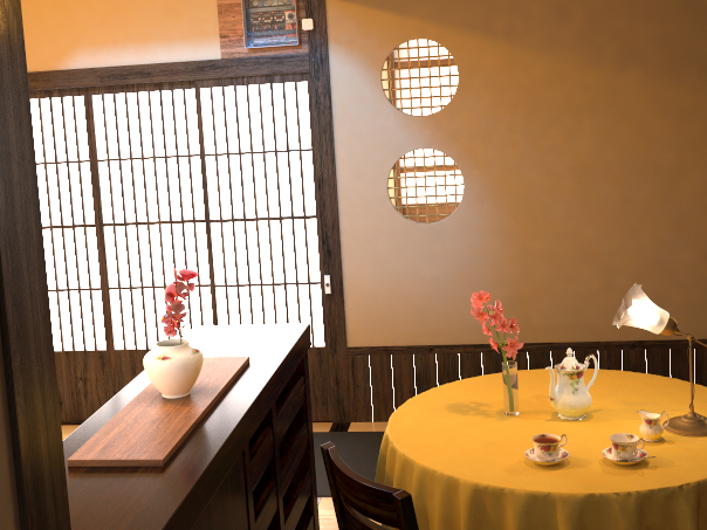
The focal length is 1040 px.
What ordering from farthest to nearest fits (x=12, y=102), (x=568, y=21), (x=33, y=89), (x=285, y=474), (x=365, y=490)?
(x=33, y=89) → (x=568, y=21) → (x=285, y=474) → (x=365, y=490) → (x=12, y=102)

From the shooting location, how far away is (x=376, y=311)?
588 cm

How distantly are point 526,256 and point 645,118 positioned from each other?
0.97 m

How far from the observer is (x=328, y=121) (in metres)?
5.70

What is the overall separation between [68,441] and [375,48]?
10.6 ft

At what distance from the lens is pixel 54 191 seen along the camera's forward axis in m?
8.22

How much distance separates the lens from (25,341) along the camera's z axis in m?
1.94

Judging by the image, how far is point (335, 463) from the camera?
2.78 m

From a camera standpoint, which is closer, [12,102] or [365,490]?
[12,102]

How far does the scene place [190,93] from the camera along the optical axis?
7.82 metres

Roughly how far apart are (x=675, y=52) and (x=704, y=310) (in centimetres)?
139

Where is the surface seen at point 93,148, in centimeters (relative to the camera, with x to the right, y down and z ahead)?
(-151, -68, 596)

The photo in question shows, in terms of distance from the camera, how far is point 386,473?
3684 millimetres

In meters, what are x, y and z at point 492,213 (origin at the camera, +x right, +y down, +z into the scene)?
(0.76, -0.28, 5.69)

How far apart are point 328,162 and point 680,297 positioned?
2.04 m

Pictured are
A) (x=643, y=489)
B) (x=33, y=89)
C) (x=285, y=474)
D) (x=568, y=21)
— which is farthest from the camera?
(x=33, y=89)

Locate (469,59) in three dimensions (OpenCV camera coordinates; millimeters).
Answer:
(628, -1110, 5546)

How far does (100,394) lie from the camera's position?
6.24 m

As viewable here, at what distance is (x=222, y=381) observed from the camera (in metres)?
3.44

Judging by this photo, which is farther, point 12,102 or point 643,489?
point 643,489

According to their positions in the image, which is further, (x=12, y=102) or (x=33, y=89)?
(x=33, y=89)

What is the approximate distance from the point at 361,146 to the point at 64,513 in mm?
3836

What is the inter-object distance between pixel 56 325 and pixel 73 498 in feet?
19.8
